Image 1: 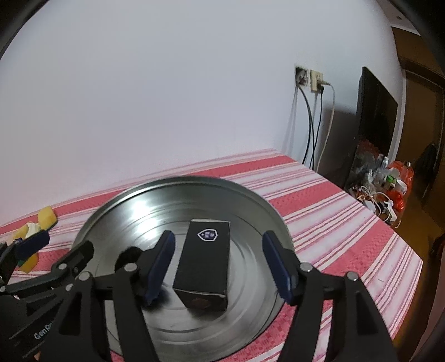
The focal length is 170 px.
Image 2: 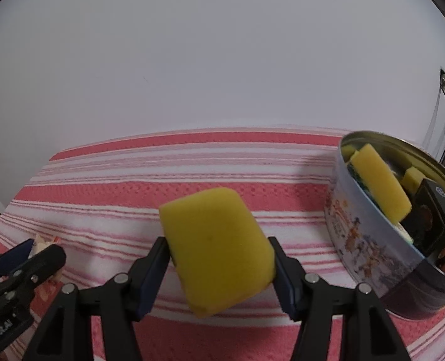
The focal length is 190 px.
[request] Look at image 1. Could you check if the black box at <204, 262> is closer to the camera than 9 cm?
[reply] No.
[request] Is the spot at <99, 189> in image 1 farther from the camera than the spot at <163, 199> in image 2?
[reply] Yes.
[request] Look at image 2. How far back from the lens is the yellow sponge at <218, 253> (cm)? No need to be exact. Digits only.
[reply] 9
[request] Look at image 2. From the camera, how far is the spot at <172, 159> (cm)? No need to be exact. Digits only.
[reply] 31
